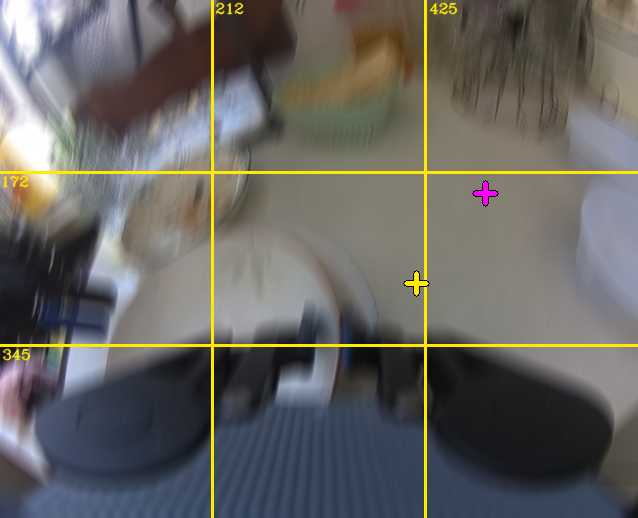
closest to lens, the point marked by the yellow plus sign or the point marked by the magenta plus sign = point marked by the yellow plus sign
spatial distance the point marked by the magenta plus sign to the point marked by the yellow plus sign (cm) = 11.1
